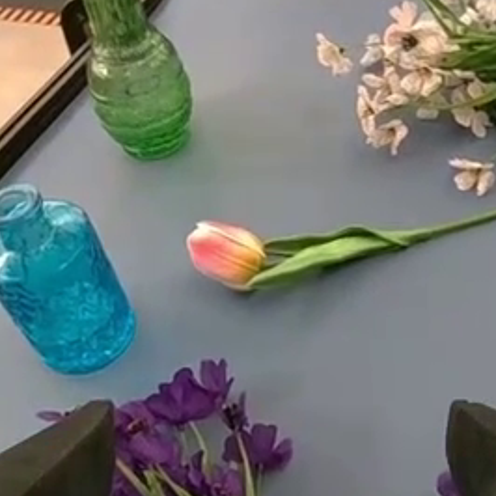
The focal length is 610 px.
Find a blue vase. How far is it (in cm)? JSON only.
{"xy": [43, 261], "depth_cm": 30.3}
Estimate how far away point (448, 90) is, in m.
0.406
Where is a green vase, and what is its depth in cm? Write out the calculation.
Position in the image: (138, 82)
Opposite edges: (88, 73), (178, 58)
Size in the image = √((178 - 88)² + (73 - 58)²) = 91 px
Actual size ≈ 6.5 cm
Depth = focal length · actual size / size in the image = 610 · 6.5 / 91 = 43.6 cm
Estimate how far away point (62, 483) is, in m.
0.080
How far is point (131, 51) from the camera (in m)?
0.413
